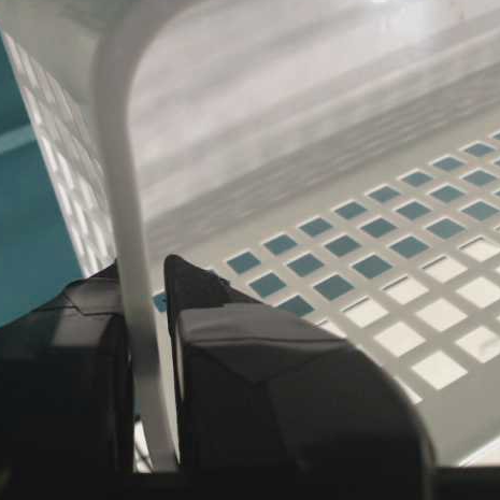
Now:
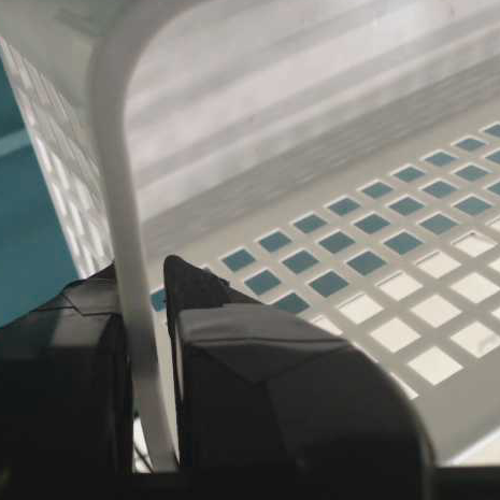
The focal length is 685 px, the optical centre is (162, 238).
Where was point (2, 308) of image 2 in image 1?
[4, 307]
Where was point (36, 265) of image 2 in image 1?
[38, 264]
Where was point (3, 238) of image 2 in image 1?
[5, 236]
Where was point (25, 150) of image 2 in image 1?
[29, 147]
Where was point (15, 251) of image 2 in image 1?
[17, 249]
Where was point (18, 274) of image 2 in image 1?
[21, 273]
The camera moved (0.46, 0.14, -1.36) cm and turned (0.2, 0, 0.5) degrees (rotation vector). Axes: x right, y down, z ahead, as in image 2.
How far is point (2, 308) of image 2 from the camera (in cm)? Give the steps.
Match in image 1: (4, 307)
Lens distortion: small
Without the rotation = (4, 307) rotated by (-0.2, 0, -0.5) degrees = (5, 311)
Disparity in x = 5 - 2 = 3 px, too small to triangulate
Estimated depth ~ 57.5 cm
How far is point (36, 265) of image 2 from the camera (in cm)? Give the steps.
Match in image 1: (38, 264)
Lens distortion: small
Without the rotation = (38, 264) rotated by (-0.2, 0, -0.5) degrees = (38, 267)
Disparity in x = 38 - 36 = 2 px, too small to triangulate
Estimated depth ~ 57.6 cm
